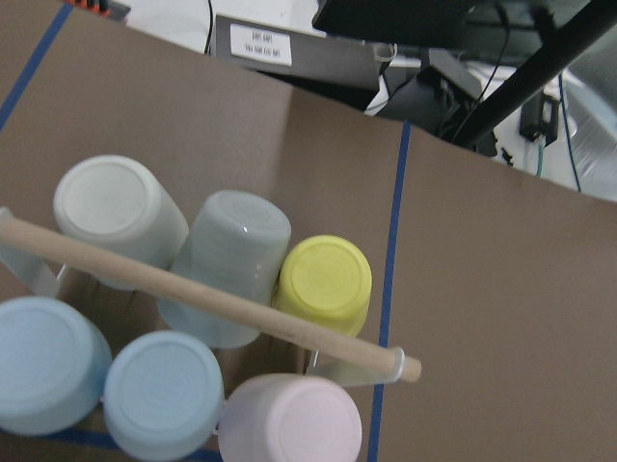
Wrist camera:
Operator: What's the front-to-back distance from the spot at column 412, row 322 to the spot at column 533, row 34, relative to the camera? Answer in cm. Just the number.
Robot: 14.3
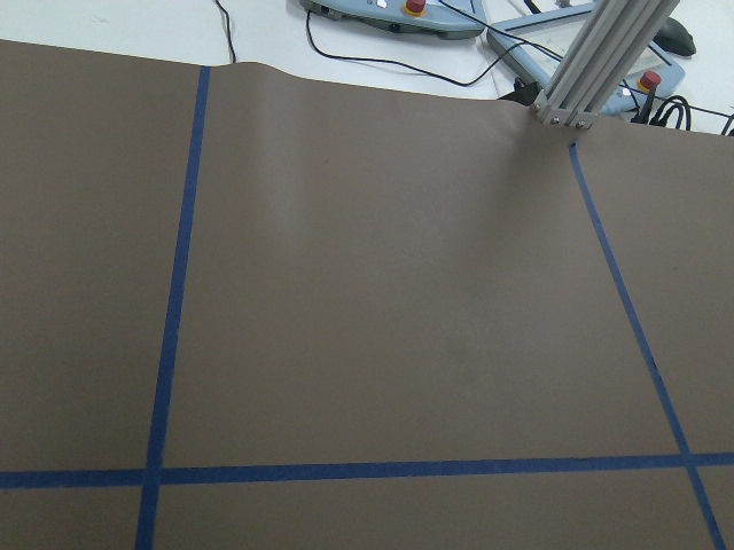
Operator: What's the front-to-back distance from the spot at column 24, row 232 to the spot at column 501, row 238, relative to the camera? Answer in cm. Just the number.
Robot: 10.1
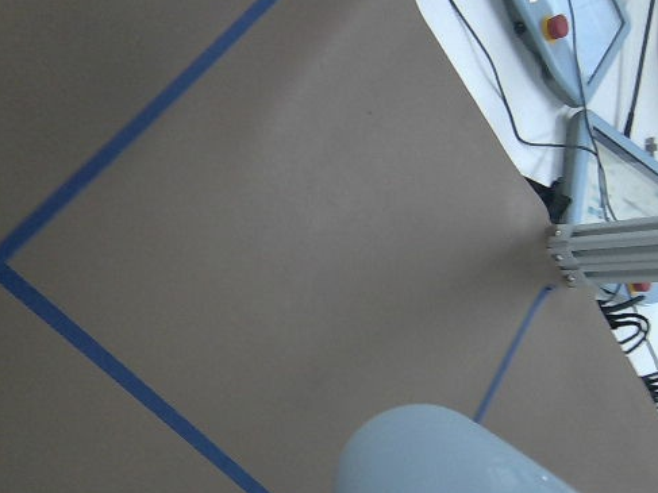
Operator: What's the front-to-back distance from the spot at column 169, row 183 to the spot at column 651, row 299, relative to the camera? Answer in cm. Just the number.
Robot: 58.0
